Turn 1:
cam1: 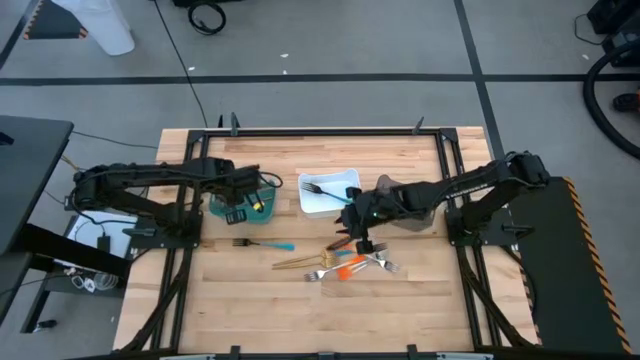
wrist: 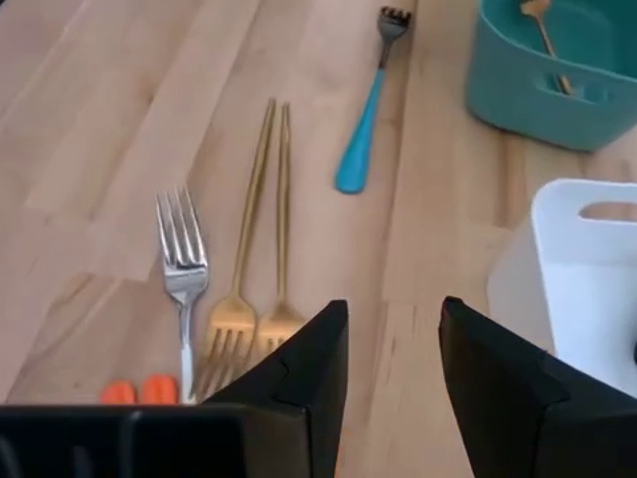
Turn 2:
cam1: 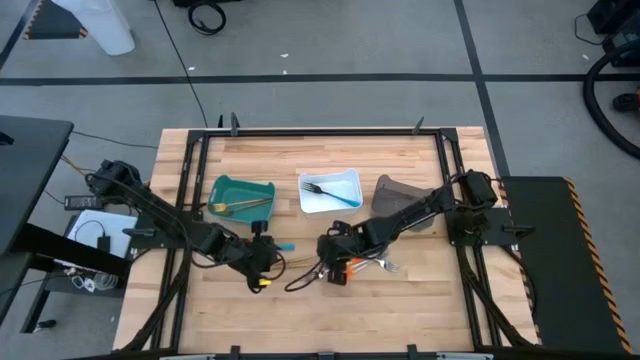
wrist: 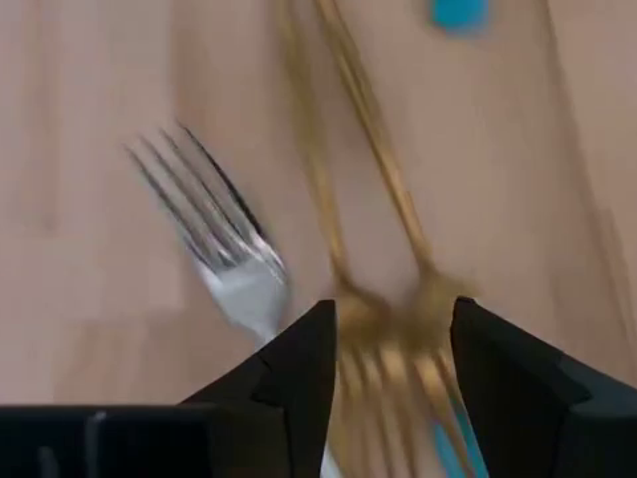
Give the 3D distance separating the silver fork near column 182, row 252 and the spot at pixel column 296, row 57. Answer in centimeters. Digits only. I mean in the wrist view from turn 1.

18.5

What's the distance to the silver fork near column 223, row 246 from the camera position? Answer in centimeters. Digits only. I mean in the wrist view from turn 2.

14.9

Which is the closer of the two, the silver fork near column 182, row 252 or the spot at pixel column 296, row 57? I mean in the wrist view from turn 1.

silver fork near column 182, row 252

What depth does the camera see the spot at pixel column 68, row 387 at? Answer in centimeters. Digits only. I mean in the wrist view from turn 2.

15.0

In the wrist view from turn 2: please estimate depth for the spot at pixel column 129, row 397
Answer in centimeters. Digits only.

14.5

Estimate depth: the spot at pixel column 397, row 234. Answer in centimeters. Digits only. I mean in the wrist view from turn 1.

27.6

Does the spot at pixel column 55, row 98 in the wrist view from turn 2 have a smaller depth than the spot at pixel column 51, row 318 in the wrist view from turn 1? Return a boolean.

True

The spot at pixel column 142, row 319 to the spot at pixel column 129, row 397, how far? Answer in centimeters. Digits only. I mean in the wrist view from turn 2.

2.5

